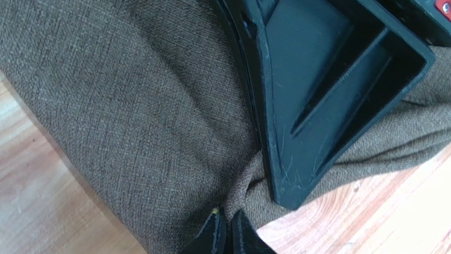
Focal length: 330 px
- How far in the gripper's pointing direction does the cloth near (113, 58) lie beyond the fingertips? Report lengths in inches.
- Looks like 1.7 in.
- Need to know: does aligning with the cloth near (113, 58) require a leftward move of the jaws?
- yes
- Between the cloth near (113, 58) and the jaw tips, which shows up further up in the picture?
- In the picture, the cloth near (113, 58) appears further up.
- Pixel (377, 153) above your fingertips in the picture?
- Yes.
